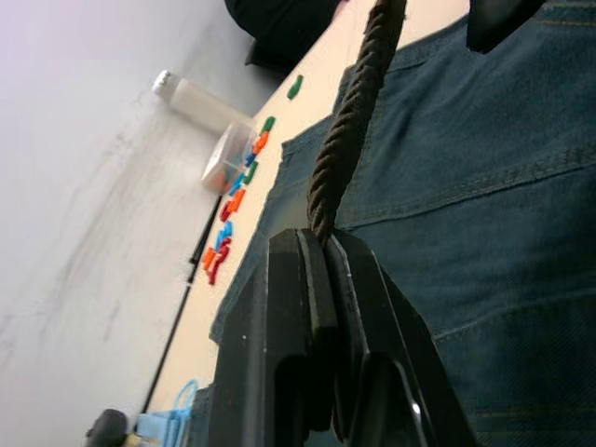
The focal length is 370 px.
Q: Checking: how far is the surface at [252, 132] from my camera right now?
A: From where the picture was taken, the surface at [252, 132] is about 0.768m away.
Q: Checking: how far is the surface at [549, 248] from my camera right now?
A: From where the picture was taken, the surface at [549, 248] is about 0.146m away.
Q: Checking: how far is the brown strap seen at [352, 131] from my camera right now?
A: From where the picture was taken, the brown strap seen at [352, 131] is about 0.097m away.
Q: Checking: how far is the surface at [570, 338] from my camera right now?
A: From where the picture was taken, the surface at [570, 338] is about 0.126m away.
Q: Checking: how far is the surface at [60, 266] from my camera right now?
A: From where the picture was taken, the surface at [60, 266] is about 0.610m away.
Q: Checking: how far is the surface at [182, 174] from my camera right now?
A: From where the picture was taken, the surface at [182, 174] is about 0.772m away.
